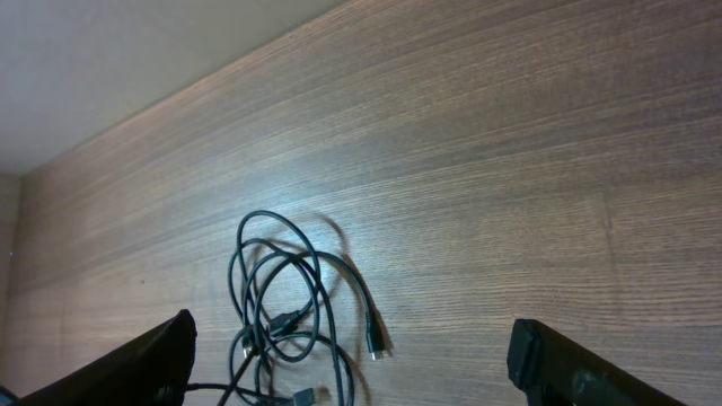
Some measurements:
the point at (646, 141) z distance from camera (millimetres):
274
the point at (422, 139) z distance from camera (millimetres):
366
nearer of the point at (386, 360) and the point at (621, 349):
point at (621, 349)
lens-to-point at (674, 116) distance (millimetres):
268
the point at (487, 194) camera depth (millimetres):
327
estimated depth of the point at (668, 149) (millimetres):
267
